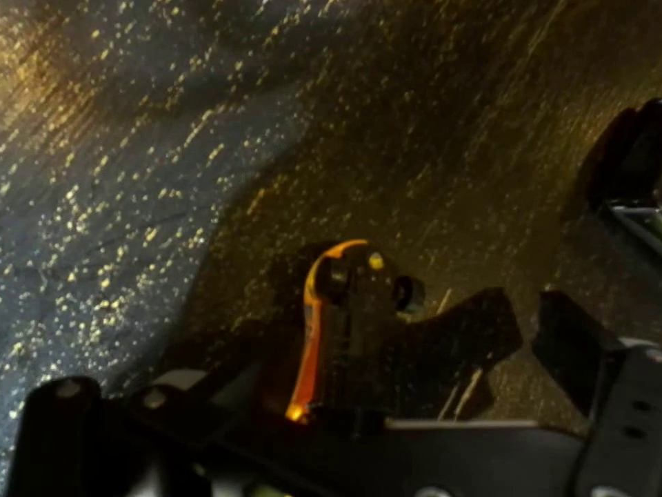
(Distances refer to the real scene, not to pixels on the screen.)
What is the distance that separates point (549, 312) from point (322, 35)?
4.23 inches

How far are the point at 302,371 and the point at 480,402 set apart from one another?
70 millimetres

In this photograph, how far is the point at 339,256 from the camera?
0.476ft

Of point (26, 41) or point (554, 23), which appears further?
point (554, 23)

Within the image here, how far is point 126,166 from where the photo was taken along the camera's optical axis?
0.135 metres

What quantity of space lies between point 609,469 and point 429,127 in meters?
0.119

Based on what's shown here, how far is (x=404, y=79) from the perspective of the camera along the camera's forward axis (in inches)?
6.62

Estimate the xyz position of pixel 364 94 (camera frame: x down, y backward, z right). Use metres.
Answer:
(-0.049, -0.162, 0.011)

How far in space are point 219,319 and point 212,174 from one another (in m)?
0.041

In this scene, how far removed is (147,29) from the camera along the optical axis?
14.1 centimetres

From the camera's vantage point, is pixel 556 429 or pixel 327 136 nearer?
pixel 556 429

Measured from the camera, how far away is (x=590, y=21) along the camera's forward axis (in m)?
0.200

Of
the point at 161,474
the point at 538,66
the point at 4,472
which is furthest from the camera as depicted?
the point at 538,66

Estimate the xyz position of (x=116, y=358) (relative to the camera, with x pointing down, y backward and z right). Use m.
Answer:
(0.028, -0.128, -0.056)

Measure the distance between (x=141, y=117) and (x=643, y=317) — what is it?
18.8 cm

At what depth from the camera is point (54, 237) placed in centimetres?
12.7

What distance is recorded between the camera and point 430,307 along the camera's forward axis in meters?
0.162

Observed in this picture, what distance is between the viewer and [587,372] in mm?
103

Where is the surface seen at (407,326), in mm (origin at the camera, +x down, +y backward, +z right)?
(24, -159, 24)

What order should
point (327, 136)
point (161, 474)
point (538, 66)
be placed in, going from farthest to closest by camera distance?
point (538, 66), point (327, 136), point (161, 474)

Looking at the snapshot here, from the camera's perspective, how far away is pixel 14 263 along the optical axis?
12.3 cm

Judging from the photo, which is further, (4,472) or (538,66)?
(538,66)

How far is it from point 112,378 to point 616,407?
113 mm
